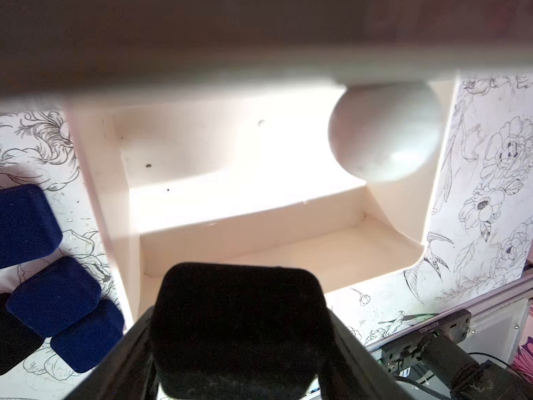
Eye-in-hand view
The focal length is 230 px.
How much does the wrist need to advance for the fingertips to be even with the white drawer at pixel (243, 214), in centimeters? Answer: 10.0 cm
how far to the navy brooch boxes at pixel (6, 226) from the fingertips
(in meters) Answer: 0.210 m
